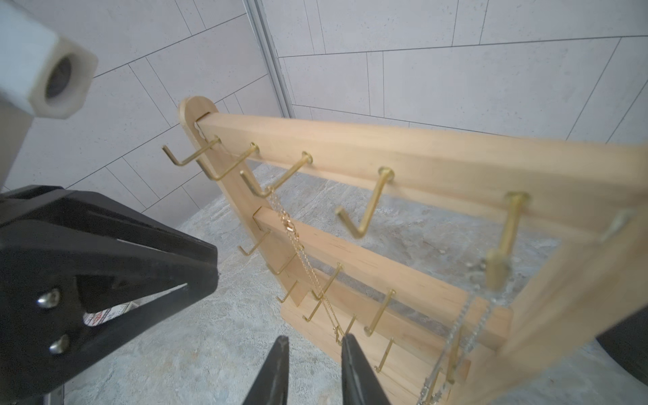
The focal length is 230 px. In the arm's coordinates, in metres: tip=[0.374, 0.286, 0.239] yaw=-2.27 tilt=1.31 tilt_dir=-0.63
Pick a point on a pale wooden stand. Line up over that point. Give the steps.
Pale wooden stand: at (457, 172)
Spot straight below the gripper: below the picture
Offset right in the picture ≈ 0.058 m
Offset up in the picture ≈ 0.024 m
Picture right, in the arm's axes = (cos(yaw), sin(yaw)) = (cos(-2.27), sin(-2.27)) = (-0.644, -0.765)
Picture up, in the arm's axes = (-sin(yaw), cos(yaw)) = (0.765, -0.644)
Move = offset right * picture right + offset up * picture up = 0.058 * (-0.644, -0.765) + 0.024 * (0.765, -0.644) = (-0.019, -0.060) m
Goal = tip + move = (0.374, 0.286) + (-0.019, -0.060) = (0.355, 0.226) m
Length of the move = sqrt((-0.019)^2 + (-0.060)^2) = 0.063 m
Already lined up (within 0.02 m)? 0.063 >= 0.02, so no
